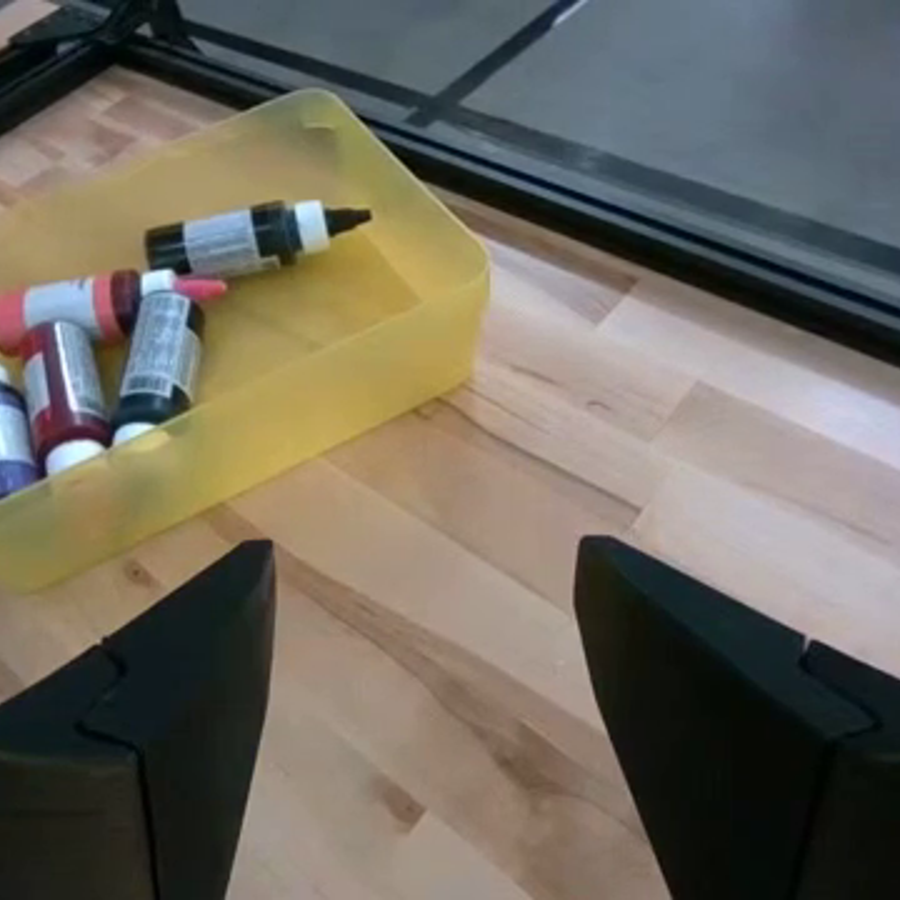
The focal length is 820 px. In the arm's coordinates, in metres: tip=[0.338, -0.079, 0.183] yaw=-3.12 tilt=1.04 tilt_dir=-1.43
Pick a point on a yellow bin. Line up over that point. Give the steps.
Yellow bin: at (333, 351)
Where the gripper would land: (519, 872)
Gap right in the image ≈ -0.049 m
Gap up in the image ≈ 0.175 m
Image right, in the arm's axes = (cos(yaw), sin(yaw)) = (cos(-3.12), sin(-3.12)) = (-1.000, -0.022)
Image up, in the arm's axes = (-sin(yaw), cos(yaw)) = (0.022, -1.000)
Move = gap right × image right + gap up × image up = -0.049 × (-1.000, -0.022) + 0.175 × (0.022, -1.000) = (0.053, -0.174) m
Goal = tip + move = (0.338, -0.079) + (0.053, -0.174) = (0.391, -0.253) m
Distance to move = √(0.053² + (-0.174)²) = 0.182 m
Lined up to begin with (within 0.02 m)? 0.182 ≥ 0.02, so no
